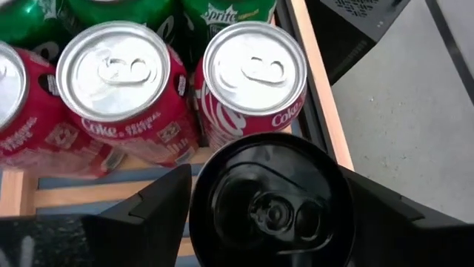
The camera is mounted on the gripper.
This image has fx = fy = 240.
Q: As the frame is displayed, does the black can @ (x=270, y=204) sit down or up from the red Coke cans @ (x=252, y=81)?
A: Down.
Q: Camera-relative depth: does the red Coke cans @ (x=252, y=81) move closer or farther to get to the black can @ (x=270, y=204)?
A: Closer.
